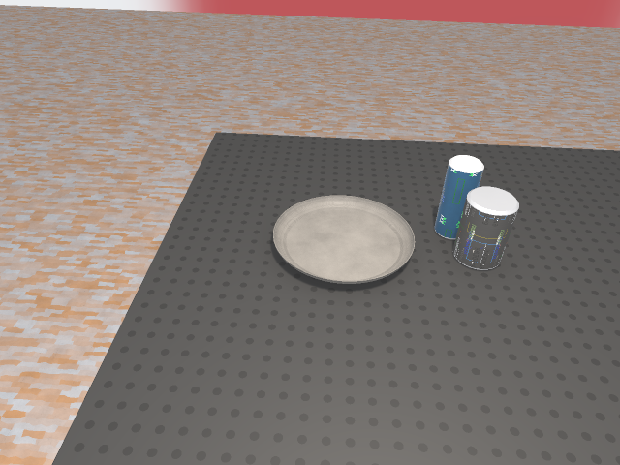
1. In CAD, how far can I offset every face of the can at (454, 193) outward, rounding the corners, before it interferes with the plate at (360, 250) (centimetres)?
5.0
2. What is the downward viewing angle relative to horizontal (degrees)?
37
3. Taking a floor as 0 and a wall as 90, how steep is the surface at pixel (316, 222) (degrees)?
0
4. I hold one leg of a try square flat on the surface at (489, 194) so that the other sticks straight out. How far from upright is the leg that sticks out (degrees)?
0
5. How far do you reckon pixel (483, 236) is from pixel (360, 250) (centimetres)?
18.5
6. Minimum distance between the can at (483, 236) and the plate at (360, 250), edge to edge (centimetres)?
6.4
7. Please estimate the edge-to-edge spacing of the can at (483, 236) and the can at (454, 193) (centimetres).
0.7
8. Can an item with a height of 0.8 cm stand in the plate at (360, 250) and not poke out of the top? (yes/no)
yes
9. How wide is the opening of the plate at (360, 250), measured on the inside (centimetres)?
22.3
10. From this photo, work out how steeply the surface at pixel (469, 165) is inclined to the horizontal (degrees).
2
